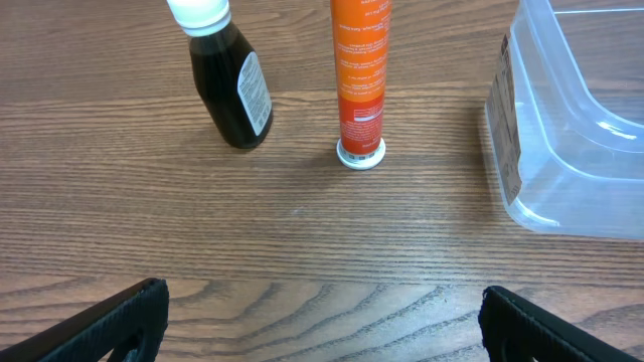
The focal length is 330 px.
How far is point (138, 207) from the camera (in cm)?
23.1
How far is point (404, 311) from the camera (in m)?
0.177
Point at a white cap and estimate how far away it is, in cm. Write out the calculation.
Pixel: (202, 16)
Edges: (175, 18), (229, 18)
Apparent size = 229 − 175 = 54 px
Real size ≈ 2.8 cm
Depth = focal length × real size ÷ apparent size = 330 × 2.8 ÷ 54 = 17.1 cm
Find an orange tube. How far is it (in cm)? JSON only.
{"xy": [360, 16], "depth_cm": 13.7}
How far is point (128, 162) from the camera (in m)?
0.255
